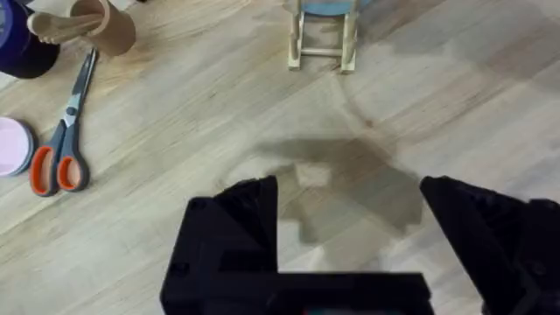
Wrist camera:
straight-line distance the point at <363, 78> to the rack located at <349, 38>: 2 inches.
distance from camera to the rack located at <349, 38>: 16 inches.
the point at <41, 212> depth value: 17 inches.
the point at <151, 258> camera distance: 16 inches.
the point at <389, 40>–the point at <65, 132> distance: 18 inches.
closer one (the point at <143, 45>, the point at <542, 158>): The point at <542, 158>.
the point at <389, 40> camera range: 16 inches.
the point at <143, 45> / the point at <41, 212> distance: 11 inches.
